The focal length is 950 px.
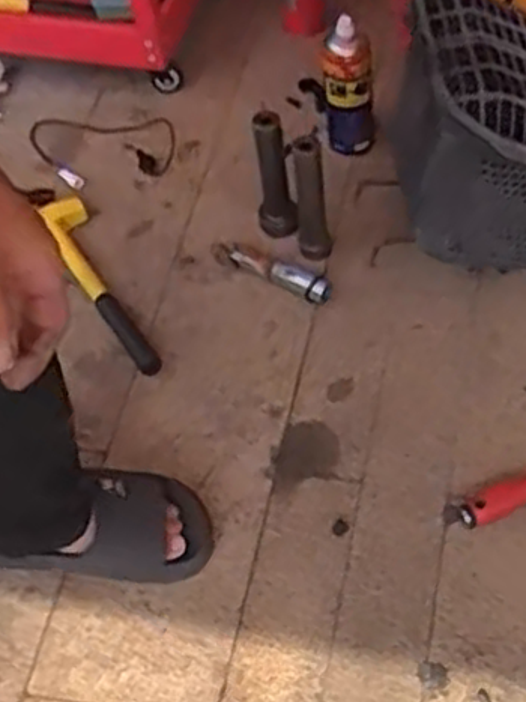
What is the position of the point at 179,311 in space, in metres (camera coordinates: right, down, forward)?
(-0.102, -0.043, 1.236)

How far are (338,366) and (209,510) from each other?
241 mm

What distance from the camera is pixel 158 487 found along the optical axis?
100.5 cm

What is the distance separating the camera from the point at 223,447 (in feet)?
3.617

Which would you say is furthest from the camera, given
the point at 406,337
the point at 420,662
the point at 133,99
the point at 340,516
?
the point at 133,99

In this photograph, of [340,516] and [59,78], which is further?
[59,78]

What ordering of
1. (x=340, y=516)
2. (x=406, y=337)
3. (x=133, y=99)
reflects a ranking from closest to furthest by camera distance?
(x=340, y=516) < (x=406, y=337) < (x=133, y=99)

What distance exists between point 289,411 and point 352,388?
80mm

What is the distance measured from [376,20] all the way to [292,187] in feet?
1.204

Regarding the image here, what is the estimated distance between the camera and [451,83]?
1070 mm

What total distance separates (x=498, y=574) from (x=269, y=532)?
25.2 cm

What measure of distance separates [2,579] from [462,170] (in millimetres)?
735

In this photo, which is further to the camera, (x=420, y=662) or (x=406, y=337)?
(x=406, y=337)

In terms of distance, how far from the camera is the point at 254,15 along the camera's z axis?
5.279ft

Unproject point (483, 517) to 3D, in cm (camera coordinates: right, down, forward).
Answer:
(23.7, 17.9, 99.7)

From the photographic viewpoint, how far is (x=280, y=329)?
3.928ft

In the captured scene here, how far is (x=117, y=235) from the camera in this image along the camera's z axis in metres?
1.307

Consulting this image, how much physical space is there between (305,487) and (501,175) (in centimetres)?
41.7

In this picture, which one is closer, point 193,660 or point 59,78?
point 193,660

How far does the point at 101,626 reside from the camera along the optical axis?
978mm

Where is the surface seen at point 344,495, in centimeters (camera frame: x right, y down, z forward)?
(9.0, 15.9, 104.0)

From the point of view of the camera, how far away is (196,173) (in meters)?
1.355

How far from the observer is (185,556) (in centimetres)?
98.8
